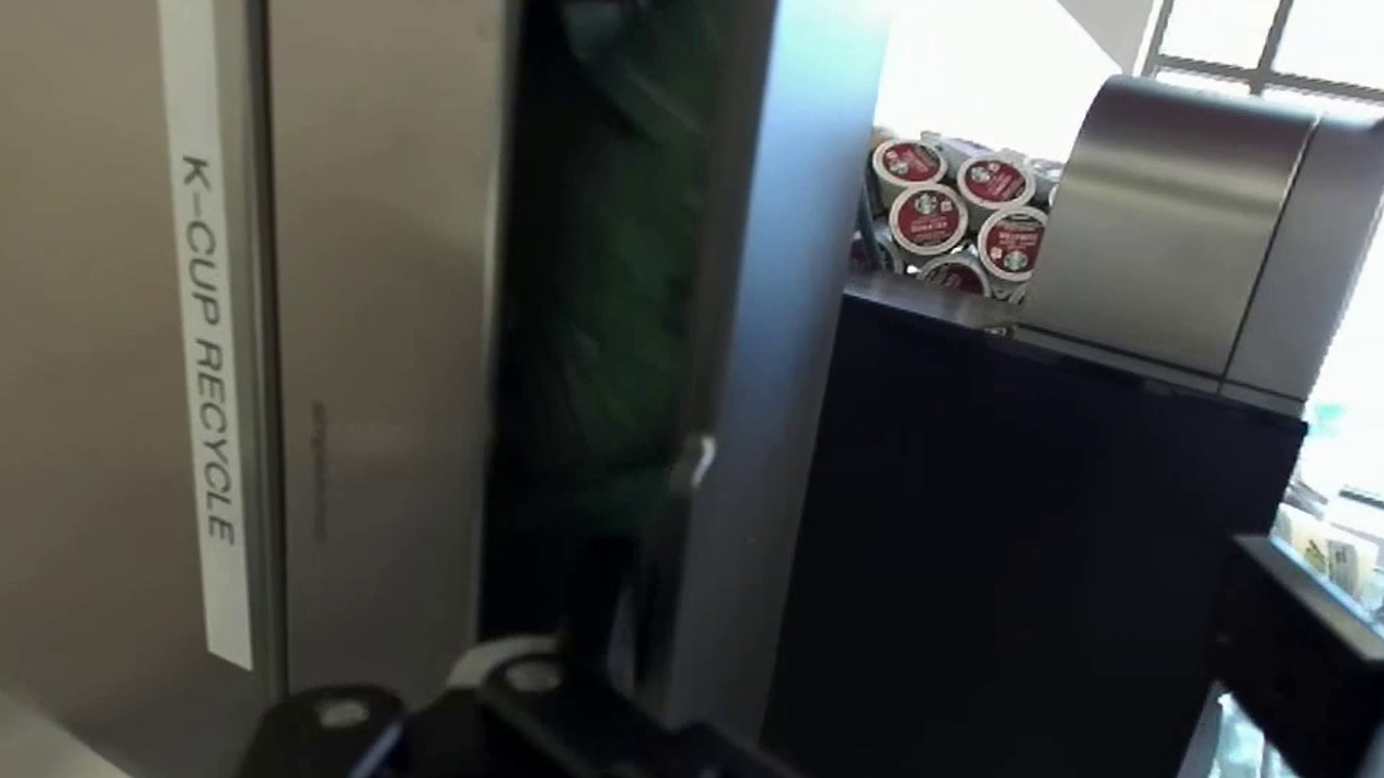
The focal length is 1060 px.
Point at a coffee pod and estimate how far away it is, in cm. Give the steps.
Pixel: (925, 212)
Edges: (893, 237), (961, 203)
Span in pixels = sqrt((961 - 893)^2 + (237 - 203)^2) = 76 px
Actual span: about 4.9 cm
Distance = focal length * actual span / span in pixels = 1060 * 4.9 / 76 = 68.3 cm
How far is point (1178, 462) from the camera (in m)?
0.388
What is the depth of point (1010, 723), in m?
0.439
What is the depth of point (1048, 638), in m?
0.424
